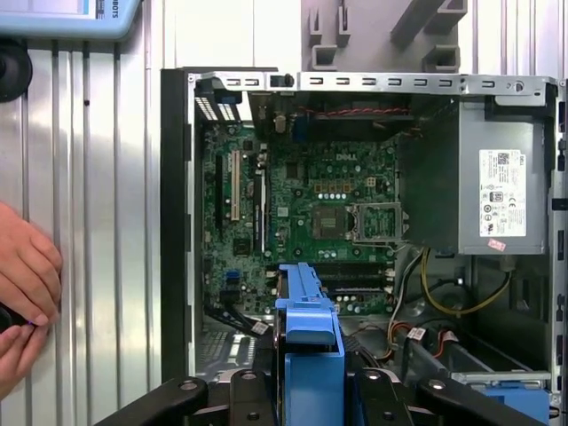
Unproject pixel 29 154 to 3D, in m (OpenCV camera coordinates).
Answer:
(-0.330, -0.081, 0.456)

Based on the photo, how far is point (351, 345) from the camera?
146mm

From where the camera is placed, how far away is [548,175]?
1.015 ft

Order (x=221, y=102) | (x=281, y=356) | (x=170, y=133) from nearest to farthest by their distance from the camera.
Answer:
(x=281, y=356), (x=170, y=133), (x=221, y=102)

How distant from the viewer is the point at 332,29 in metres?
0.457

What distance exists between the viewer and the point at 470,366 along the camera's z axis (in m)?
0.345

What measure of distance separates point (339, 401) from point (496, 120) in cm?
29.5

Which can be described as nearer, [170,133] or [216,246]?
[170,133]

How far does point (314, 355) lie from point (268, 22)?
459 millimetres

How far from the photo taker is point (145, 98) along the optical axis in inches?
18.16

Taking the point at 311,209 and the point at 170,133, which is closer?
the point at 170,133

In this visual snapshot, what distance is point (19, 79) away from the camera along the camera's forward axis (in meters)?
0.449

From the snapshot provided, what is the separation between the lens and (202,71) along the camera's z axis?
0.997ft

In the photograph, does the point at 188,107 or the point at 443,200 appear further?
the point at 443,200

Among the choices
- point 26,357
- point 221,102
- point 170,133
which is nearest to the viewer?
point 170,133

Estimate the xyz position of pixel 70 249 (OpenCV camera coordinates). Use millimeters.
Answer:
(-278, 43, 459)

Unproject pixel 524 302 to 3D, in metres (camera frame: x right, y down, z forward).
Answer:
(0.220, 0.077, 0.316)

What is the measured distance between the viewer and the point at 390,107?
0.308 meters

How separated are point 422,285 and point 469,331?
0.084 m

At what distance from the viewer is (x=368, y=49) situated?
0.462 metres

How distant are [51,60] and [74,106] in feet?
0.220

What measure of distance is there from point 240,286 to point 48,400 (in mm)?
300

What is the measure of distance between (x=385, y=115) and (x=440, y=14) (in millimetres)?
227
